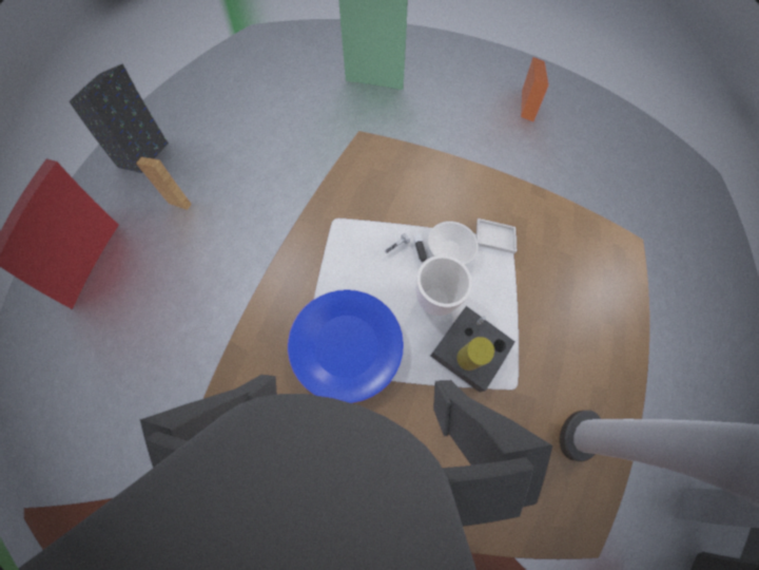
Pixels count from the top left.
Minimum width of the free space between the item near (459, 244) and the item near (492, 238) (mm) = 13
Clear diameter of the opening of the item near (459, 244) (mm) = 84
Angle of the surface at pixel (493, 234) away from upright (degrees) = 90
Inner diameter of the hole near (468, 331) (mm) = 14
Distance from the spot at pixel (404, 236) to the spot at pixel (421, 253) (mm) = 43
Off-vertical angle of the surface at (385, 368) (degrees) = 63
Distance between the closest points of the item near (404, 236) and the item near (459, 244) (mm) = 32
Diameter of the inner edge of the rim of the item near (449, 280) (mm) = 71
